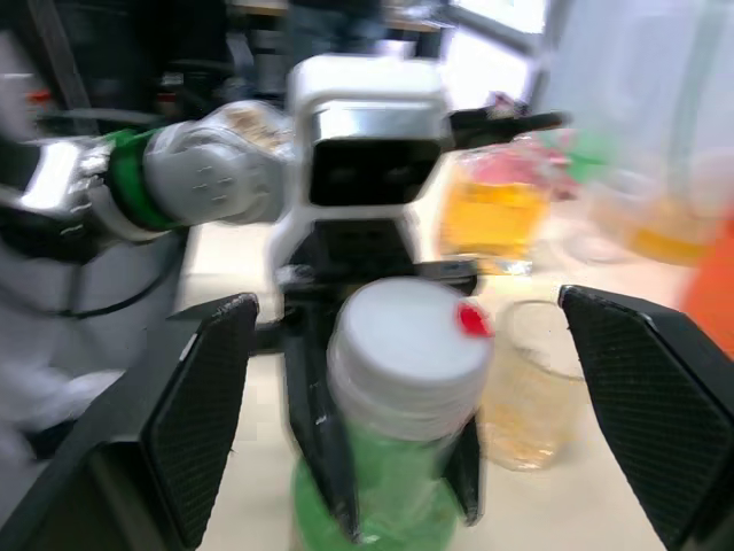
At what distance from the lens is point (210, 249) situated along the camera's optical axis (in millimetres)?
430

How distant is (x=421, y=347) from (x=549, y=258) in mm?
467

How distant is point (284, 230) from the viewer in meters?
0.176

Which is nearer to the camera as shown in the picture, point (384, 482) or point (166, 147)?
point (384, 482)

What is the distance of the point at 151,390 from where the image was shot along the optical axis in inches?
2.45

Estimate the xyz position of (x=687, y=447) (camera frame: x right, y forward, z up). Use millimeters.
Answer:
(47, 64, -26)

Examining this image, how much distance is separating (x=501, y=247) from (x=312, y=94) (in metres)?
0.366

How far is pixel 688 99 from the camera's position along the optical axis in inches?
19.05

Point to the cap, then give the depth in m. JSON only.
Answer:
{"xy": [408, 356], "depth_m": 0.099}

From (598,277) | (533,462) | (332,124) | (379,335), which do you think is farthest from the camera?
(598,277)

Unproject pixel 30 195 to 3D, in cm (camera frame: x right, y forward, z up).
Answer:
(-19.7, 25.7, 4.4)

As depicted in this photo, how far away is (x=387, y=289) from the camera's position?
0.386 ft

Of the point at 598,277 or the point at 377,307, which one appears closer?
the point at 377,307

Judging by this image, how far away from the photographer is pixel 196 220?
26.4cm

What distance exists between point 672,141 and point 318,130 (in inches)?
21.40

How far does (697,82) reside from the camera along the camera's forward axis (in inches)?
18.55

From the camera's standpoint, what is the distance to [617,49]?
0.563 meters

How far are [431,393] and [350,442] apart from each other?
34 millimetres
